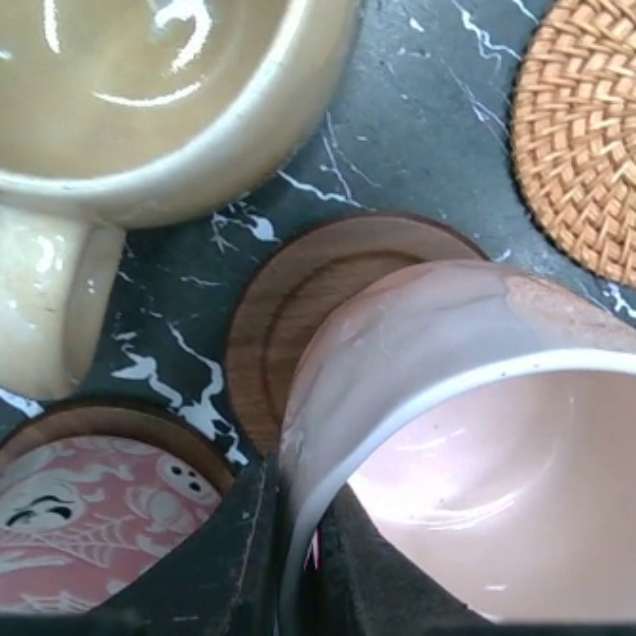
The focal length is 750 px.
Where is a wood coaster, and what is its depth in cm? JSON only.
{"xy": [325, 266], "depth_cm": 21.3}
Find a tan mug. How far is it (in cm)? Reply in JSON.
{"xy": [105, 80], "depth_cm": 19.1}
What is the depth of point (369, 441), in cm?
11.0
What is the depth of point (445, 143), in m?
0.209
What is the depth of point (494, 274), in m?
0.151
